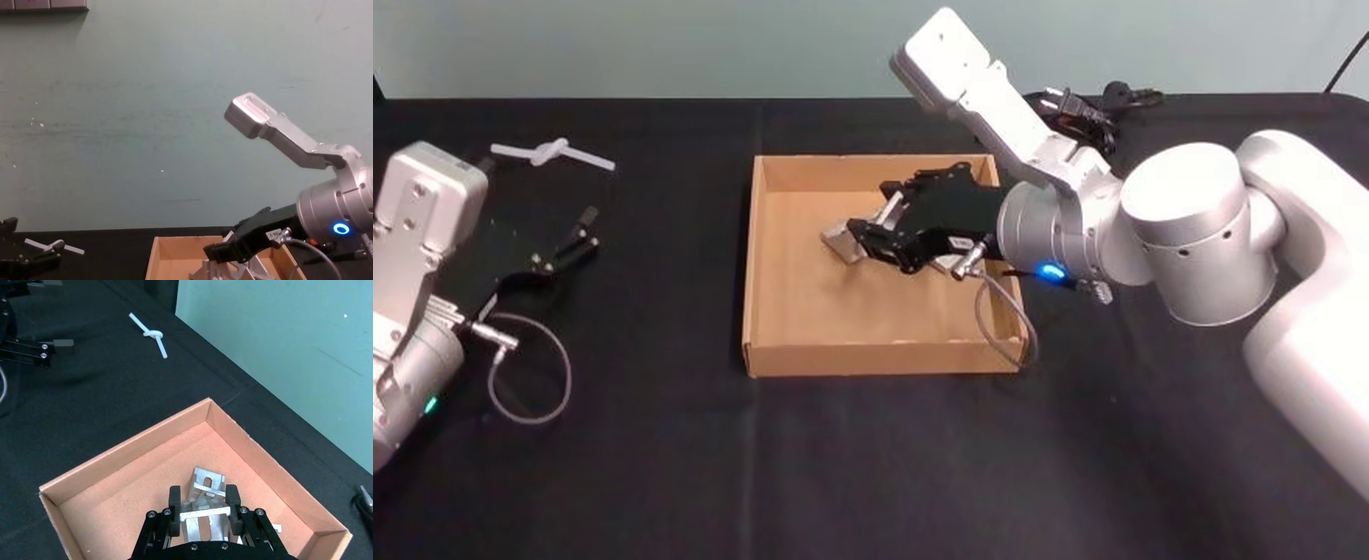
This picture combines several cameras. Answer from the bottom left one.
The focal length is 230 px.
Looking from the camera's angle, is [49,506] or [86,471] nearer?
[49,506]

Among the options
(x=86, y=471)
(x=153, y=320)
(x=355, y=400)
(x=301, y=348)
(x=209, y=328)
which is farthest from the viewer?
(x=209, y=328)

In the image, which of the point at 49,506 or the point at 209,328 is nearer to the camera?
the point at 49,506

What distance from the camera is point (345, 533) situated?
0.21 m

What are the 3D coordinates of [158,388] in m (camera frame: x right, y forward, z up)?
(-0.041, 0.338, 0.047)

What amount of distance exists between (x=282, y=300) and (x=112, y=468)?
58.2 cm

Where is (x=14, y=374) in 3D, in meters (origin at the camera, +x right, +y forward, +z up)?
(-0.234, 0.310, 0.062)

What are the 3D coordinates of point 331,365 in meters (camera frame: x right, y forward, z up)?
(0.355, 0.556, 0.135)

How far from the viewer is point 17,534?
20.3 centimetres

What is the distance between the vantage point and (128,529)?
218mm

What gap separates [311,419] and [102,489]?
625mm

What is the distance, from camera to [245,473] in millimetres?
274

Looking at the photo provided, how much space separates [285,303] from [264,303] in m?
0.06

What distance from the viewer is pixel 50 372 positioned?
323 mm

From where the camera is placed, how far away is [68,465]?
248 mm

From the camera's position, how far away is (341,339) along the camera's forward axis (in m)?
0.52

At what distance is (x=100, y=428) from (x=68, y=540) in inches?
5.18

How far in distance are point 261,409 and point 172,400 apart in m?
0.13

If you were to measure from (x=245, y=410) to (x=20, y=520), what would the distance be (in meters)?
0.29

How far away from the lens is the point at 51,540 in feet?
0.67

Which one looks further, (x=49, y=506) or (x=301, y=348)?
(x=301, y=348)

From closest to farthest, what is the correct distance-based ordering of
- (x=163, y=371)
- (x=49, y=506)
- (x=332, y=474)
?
(x=49, y=506), (x=332, y=474), (x=163, y=371)

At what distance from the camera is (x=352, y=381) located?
0.54 m
